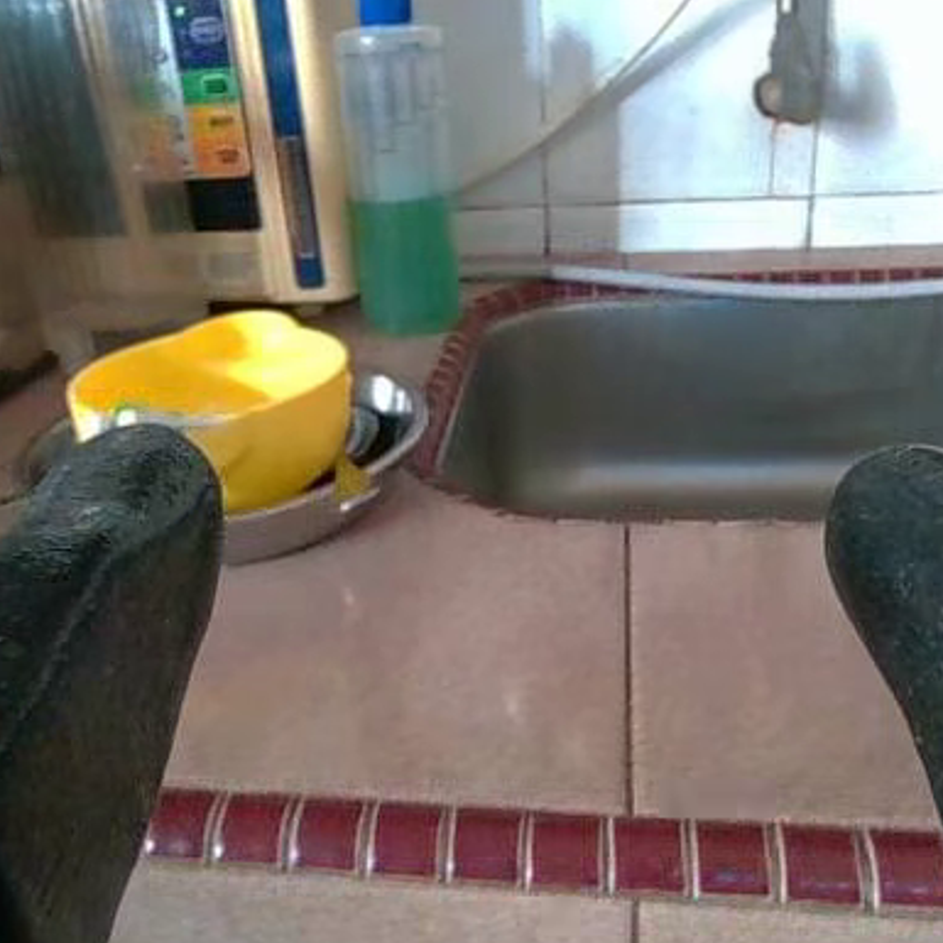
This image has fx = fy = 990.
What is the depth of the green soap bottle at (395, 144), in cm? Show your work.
Actual size ≈ 5.6 cm
Edge pixels: (346, 148), (446, 140)
Size in pixels = √((446 − 346)² + (148 − 140)²) = 100 px
Distance from the camera = focal length × actual size ÷ size in pixels = 990 × 5.6 ÷ 100 = 55.4 cm
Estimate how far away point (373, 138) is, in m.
0.54
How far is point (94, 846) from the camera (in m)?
0.07
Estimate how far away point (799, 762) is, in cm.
25.2
